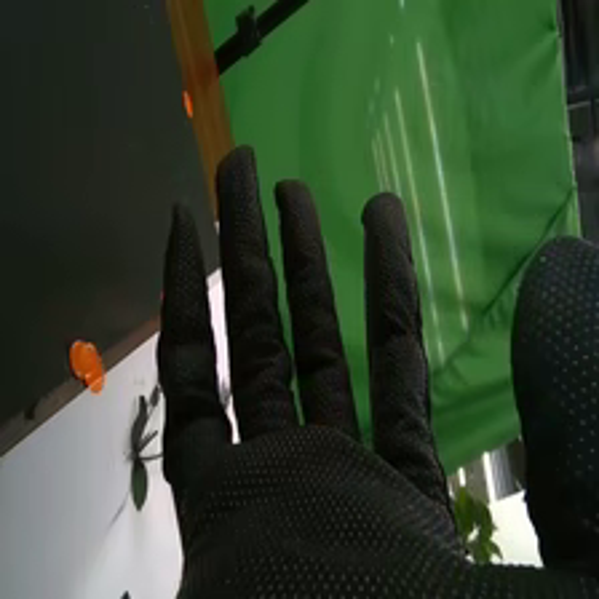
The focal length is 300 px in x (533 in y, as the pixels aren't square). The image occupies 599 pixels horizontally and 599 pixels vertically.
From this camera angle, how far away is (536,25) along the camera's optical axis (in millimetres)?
1163

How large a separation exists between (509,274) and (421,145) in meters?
0.475

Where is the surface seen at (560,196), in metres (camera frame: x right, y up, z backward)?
(1.018, 0.224, -1.182)

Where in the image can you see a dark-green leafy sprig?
(140, 458)

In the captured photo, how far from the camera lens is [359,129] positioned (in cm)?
130.9

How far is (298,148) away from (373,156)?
0.331 metres

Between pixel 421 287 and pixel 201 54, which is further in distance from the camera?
pixel 421 287

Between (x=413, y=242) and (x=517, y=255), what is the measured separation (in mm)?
417

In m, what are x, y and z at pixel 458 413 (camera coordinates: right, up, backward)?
(0.690, -0.288, -1.328)

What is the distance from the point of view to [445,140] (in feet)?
4.128

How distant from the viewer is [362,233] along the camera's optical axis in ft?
4.425

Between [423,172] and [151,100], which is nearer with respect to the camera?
[151,100]

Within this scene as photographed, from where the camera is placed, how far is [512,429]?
1.300 m

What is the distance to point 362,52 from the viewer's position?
4.142 ft

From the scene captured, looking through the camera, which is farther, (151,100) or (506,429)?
(506,429)

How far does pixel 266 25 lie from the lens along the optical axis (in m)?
0.462

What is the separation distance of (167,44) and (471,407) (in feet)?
4.563

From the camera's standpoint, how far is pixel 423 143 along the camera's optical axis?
50.15 inches
